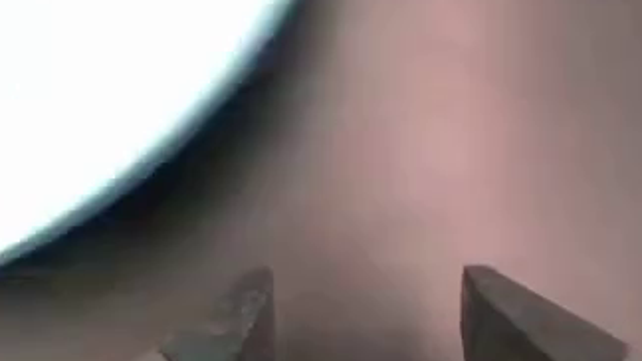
real distance the spot at (x=260, y=352) to the spot at (x=179, y=219) (meters): 0.085
range to the spot at (x=179, y=219) (meters): 0.165
the spot at (x=549, y=318) depth estimate (meters): 0.085
distance the spot at (x=175, y=298) to the spot at (x=335, y=338) (meters): 0.042
the spot at (x=260, y=352) distance from viewpoint (meters): 0.086
